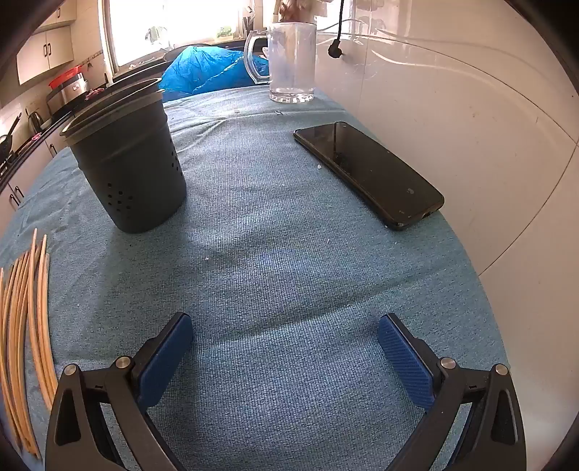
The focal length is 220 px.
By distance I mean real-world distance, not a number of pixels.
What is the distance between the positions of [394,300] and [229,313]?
95mm

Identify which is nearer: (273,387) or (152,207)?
(273,387)

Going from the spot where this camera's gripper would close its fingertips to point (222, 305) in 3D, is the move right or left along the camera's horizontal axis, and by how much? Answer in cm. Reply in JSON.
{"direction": "left", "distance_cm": 3.6}

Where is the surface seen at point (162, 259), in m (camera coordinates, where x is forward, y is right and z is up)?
(0.134, -0.083, -0.006)

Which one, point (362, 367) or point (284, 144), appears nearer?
point (362, 367)

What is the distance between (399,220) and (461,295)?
7.3 centimetres

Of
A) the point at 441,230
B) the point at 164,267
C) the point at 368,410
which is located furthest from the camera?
the point at 441,230

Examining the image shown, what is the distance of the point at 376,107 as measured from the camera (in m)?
0.360

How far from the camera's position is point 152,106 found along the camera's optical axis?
0.100 m

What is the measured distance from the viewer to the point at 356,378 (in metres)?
0.094

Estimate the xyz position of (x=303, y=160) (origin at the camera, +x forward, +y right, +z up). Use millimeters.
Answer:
(199, 17, 86)

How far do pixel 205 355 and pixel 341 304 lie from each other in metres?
0.079

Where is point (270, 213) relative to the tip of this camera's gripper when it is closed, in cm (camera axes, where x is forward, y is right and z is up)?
(2.8, -1.2, 6.3)

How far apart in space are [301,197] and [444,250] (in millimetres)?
122

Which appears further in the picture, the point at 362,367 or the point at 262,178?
the point at 262,178

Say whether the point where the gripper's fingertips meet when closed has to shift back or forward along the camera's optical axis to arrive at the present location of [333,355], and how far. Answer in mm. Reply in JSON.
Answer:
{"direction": "back", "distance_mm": 27}

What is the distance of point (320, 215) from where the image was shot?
0.157 metres

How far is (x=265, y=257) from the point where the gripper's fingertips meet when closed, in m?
0.036

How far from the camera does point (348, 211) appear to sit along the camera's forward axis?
16.0 cm

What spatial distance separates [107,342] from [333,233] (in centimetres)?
16.8

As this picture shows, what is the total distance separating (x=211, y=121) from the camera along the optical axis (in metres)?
0.264

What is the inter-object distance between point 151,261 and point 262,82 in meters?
0.360

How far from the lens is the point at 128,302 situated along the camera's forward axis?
11.4cm

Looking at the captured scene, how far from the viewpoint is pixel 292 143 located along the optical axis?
0.718 feet

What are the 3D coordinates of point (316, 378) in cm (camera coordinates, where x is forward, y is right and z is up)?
(9.5, 1.5, -6.2)

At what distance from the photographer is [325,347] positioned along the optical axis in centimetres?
10.4

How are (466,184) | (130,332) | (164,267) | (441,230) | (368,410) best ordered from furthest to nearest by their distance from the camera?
(466,184)
(441,230)
(164,267)
(130,332)
(368,410)
